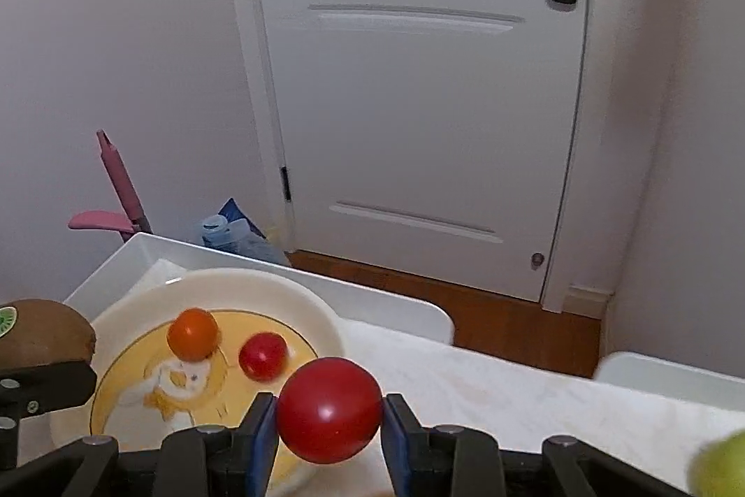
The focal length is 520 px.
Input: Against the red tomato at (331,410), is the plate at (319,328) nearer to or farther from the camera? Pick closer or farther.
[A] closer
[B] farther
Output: [B]
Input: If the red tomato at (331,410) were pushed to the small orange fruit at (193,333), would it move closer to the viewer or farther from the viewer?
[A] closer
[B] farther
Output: [B]
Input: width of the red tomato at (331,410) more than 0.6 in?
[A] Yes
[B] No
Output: [A]
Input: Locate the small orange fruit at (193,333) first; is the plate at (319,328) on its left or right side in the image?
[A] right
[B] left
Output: [A]
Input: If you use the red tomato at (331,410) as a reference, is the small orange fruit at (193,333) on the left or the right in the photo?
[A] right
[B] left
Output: [B]
